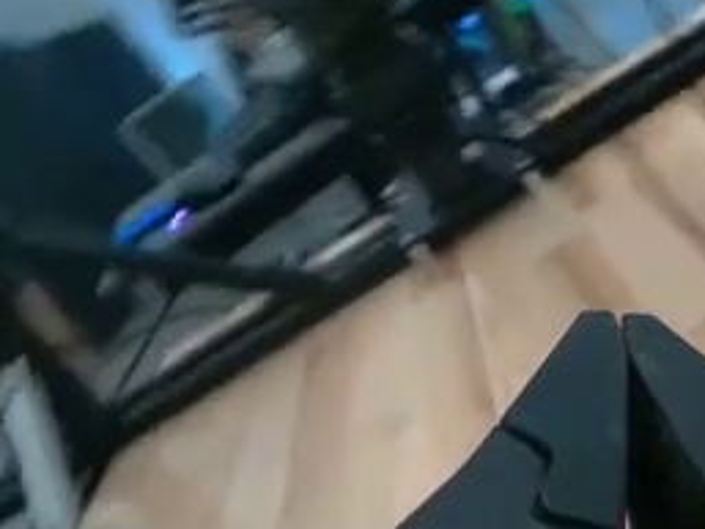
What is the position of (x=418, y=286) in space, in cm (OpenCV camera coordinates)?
(5.3, 1.7, 70.2)

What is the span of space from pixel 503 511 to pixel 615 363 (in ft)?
0.102

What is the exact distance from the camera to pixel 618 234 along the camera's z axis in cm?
55.9

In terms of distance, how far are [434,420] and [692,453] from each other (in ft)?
1.479

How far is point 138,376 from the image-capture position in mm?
836

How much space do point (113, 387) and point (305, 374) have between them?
0.211m

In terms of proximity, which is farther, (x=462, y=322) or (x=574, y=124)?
(x=574, y=124)

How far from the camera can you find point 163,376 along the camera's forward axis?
821mm

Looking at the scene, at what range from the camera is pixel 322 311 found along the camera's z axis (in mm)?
779

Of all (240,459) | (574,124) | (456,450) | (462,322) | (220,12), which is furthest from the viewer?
(574,124)

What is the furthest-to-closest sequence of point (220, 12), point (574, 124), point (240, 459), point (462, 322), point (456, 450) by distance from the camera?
point (574, 124) → point (240, 459) → point (462, 322) → point (220, 12) → point (456, 450)

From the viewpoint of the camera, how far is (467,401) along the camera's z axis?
0.506m

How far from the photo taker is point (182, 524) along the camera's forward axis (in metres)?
0.616

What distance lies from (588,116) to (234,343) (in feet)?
1.155

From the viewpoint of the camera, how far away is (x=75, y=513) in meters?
0.753

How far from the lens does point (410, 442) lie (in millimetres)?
511

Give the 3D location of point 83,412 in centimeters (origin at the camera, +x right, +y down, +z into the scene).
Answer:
(-21.5, 12.1, 81.4)

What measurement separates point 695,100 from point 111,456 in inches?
22.20

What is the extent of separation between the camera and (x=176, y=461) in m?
0.715

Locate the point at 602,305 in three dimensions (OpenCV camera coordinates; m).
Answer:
(0.142, 0.024, 0.496)

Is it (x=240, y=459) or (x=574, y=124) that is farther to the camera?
(x=574, y=124)

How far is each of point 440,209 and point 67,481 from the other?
36.2 cm

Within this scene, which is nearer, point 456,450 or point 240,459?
point 456,450
